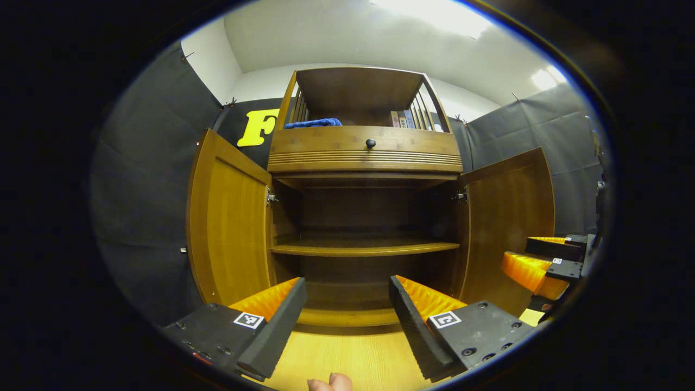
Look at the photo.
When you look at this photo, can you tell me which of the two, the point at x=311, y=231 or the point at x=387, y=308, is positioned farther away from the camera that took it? The point at x=311, y=231.
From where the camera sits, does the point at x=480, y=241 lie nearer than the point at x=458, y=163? Yes.
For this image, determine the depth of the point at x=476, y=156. 1049mm.
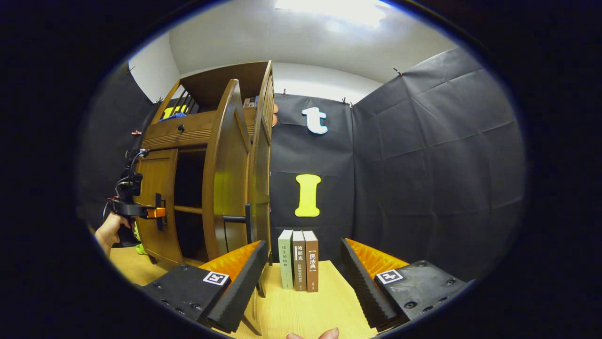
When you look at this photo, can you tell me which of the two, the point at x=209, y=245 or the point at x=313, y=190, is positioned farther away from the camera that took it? The point at x=313, y=190.
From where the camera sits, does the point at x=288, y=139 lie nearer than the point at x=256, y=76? No.
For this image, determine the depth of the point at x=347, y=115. 1233mm.
